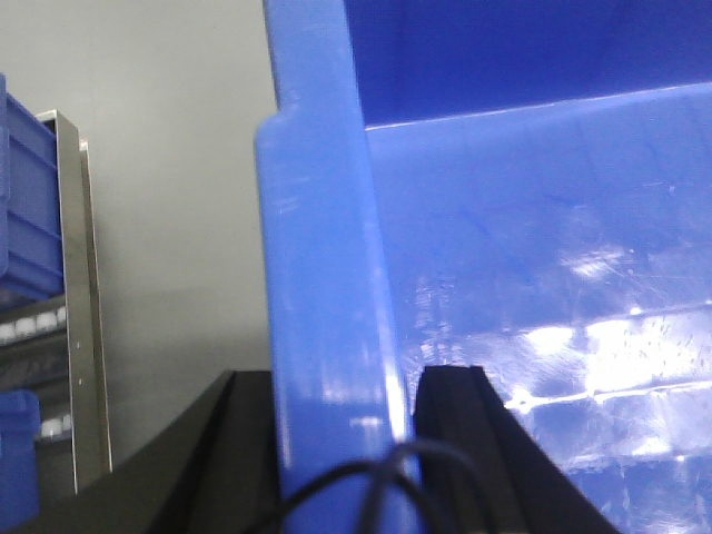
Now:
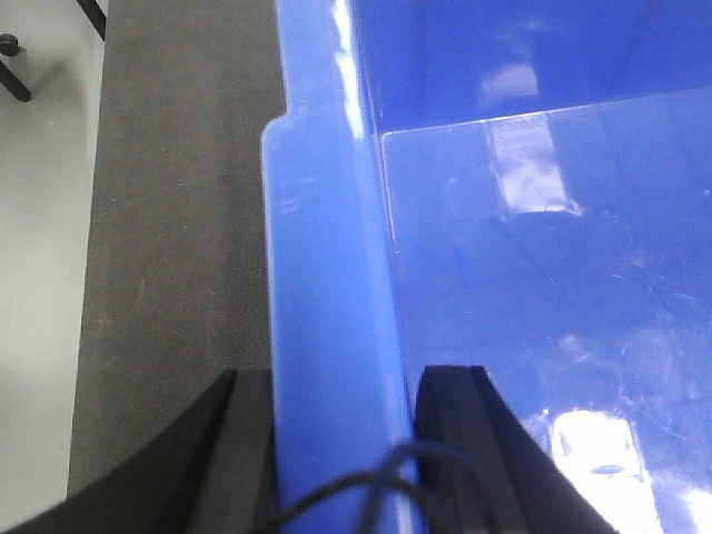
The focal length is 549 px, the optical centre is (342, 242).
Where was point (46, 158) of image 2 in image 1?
out of view
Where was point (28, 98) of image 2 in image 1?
out of view
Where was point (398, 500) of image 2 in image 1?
moved
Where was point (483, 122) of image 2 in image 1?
[467, 116]
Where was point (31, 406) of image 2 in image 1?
out of view
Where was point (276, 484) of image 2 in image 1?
on the gripper
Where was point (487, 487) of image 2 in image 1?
on the gripper
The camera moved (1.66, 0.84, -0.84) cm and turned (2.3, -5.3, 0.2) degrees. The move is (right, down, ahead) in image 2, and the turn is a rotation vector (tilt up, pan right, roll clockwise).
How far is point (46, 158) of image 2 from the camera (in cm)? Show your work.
In image 1: out of view, so can't triangulate
Depth by eye ~ 187.8 cm
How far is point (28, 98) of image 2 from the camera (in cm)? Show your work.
In image 1: out of view, so can't triangulate
Depth by eye ~ 198.1 cm
